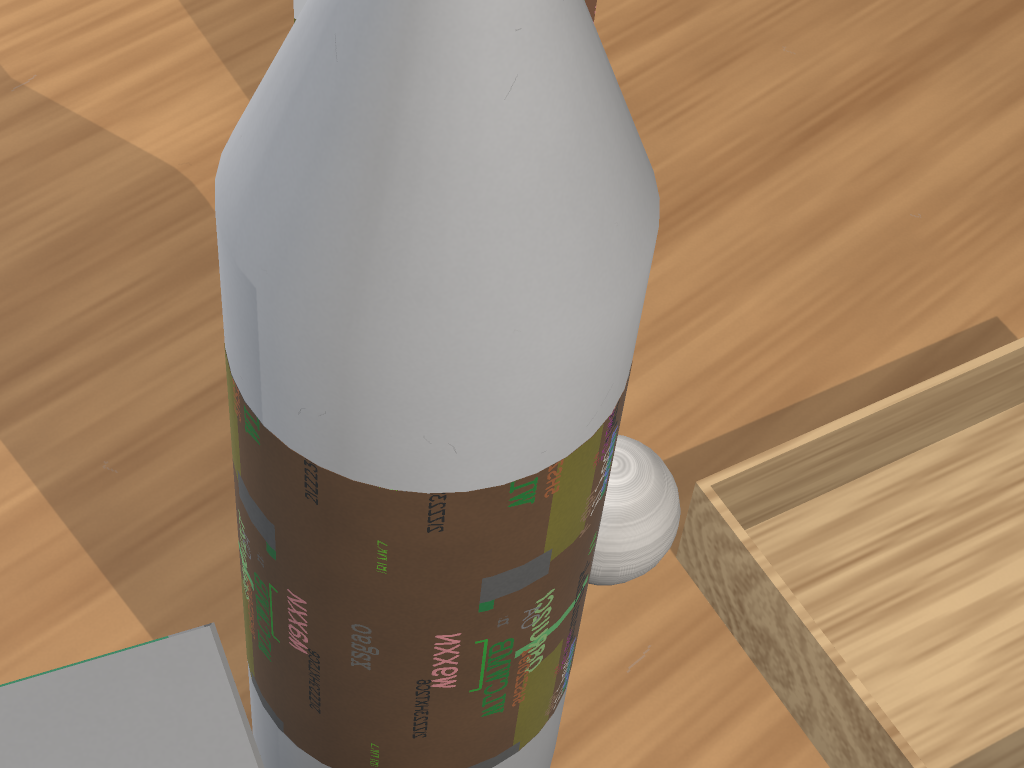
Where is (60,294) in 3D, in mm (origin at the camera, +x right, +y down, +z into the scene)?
(-133, -26, 531)

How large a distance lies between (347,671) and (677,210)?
0.25m

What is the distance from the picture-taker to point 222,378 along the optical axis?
0.52m

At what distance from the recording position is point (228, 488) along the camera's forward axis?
19.35 inches

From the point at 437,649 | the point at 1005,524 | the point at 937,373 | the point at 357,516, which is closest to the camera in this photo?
the point at 357,516

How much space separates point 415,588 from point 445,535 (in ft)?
0.06

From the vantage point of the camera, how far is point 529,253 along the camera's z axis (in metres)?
0.28

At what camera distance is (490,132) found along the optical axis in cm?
26.7

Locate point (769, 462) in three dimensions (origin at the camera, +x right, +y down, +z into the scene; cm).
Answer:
(6.7, 2.0, 46.9)

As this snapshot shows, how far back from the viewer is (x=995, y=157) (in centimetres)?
60.1

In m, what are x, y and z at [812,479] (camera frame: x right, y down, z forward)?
(0.082, 0.026, 0.491)

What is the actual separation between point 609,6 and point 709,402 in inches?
7.06

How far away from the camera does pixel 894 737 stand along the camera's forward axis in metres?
0.42

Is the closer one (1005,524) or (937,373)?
(1005,524)

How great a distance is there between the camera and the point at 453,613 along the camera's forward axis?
0.34 metres

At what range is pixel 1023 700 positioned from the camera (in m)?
0.47

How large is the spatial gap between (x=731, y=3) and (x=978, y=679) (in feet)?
0.91

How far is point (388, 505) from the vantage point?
0.32 meters

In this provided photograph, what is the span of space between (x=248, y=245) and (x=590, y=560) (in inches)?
4.59

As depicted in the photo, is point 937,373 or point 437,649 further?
point 937,373

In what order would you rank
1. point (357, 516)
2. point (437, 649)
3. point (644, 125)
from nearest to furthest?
point (357, 516), point (437, 649), point (644, 125)

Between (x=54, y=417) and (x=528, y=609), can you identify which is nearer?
(x=528, y=609)

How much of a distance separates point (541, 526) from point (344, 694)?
67mm
